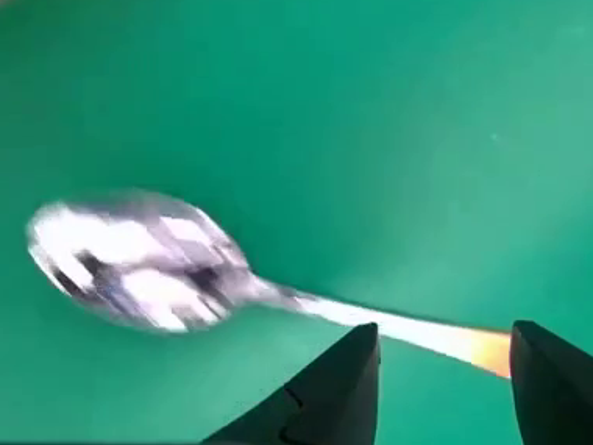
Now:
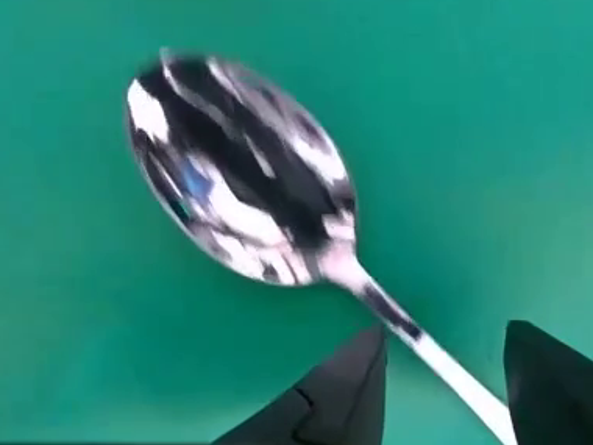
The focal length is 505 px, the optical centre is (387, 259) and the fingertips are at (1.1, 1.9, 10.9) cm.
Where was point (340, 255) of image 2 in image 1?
[246, 280]
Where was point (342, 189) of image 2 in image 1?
[221, 240]
